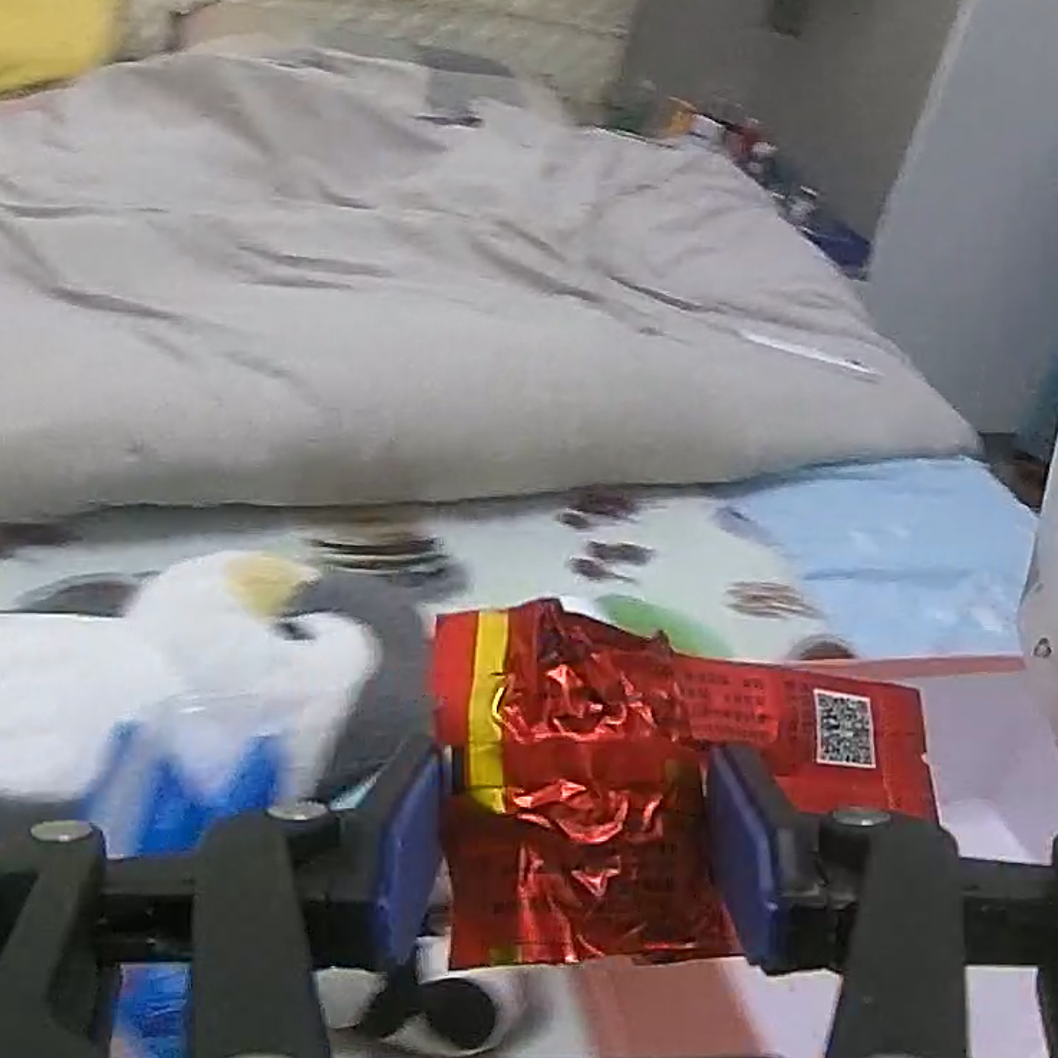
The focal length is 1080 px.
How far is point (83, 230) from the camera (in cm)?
82.0
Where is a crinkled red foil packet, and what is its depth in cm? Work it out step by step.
Pixel: (579, 725)
Endpoints: (680, 657), (692, 956)
Size in pixels = sqrt((692 - 680)^2 + (956 - 657)^2) = 299 px
True size: about 4.3 cm
Depth = focal length * true size / size in pixels = 1080 * 4.3 / 299 = 15.5 cm
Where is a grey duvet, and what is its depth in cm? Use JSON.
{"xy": [188, 277], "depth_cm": 79.9}
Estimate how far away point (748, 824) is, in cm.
11.7
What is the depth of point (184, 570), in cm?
46.8
